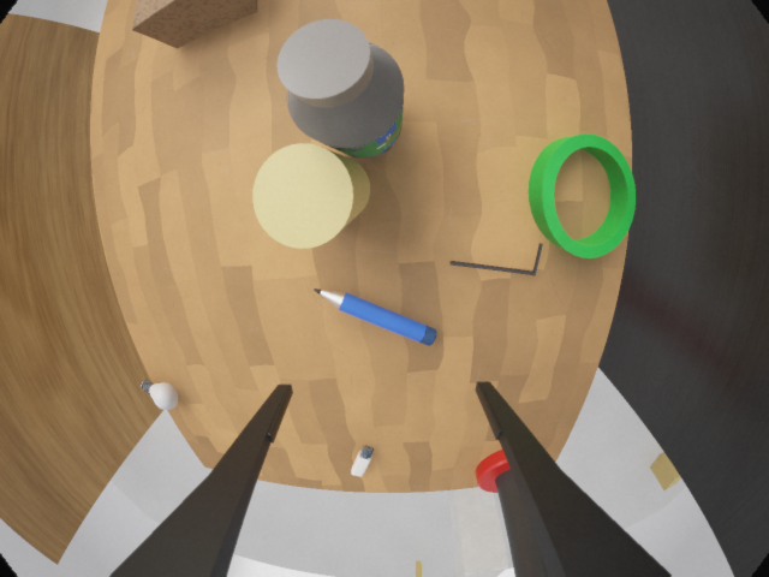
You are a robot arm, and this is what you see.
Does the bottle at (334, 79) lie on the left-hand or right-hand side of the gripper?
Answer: left
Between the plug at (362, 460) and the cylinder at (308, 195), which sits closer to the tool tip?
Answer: the cylinder
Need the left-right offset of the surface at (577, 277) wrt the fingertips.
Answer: right: 17.1 cm
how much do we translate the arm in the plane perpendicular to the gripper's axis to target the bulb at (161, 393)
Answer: left: 26.9 cm, then down: 12.3 cm
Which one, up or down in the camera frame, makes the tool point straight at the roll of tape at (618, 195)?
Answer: up
